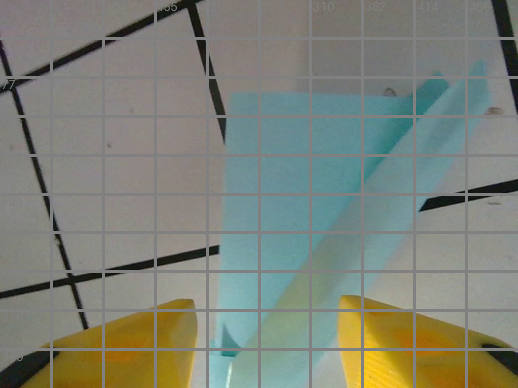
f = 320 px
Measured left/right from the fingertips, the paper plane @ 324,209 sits 0.02 m right.
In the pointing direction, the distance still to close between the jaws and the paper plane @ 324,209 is 0.04 m.
